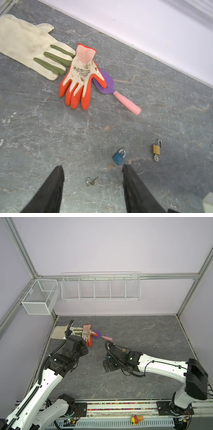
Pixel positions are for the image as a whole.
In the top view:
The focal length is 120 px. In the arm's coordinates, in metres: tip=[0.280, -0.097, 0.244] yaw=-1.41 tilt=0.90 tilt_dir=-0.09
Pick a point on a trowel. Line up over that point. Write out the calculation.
Trowel: pixel (127, 103)
Going straight down, the gripper lands at: (61, 163)
Gap right in the image ~ 0.191 m
Gap up in the image ~ 0.164 m
Image right, in the arm's axes = (cos(yaw), sin(yaw)) = (cos(-1.41), sin(-1.41)) = (0.160, -0.987)
Image up, in the arm's axes = (-sin(yaw), cos(yaw)) = (0.987, 0.160)
Move = gap right * image right + gap up * image up = 0.191 * (0.160, -0.987) + 0.164 * (0.987, 0.160) = (0.192, -0.162) m
Goal = tip + move = (0.280, -0.097) + (0.192, -0.162) = (0.472, -0.259) m
Distance to move = sqrt(0.192**2 + (-0.162)**2) = 0.251 m
Already lined up (within 0.02 m)? 0.251 >= 0.02, so no
